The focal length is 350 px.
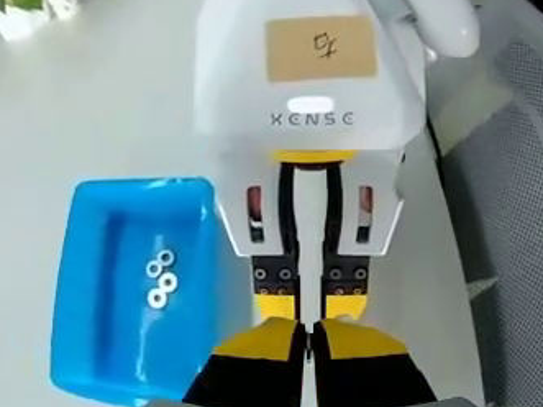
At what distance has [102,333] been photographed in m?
0.251

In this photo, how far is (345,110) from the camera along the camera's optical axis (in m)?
0.075

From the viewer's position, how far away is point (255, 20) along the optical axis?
7.4 cm

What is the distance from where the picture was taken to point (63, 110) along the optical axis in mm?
367

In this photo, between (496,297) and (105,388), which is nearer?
(105,388)

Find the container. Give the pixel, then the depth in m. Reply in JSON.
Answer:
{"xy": [105, 312], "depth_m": 0.260}

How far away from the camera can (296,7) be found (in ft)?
0.235

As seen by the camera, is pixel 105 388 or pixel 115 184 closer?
pixel 105 388

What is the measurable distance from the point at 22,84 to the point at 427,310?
0.581m

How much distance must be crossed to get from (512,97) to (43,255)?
0.481 m

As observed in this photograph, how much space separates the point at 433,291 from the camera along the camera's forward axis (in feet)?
0.842

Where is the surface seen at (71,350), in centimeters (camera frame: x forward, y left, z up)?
(21.7, 15.4, -11.5)

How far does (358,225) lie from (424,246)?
0.151 meters

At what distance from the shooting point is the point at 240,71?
0.077 meters

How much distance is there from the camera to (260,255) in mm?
165

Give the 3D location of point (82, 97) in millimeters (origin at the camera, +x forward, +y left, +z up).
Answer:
(374, 239, 124)

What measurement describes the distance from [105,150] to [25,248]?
0.454 feet

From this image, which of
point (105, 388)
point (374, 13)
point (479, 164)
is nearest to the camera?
point (374, 13)
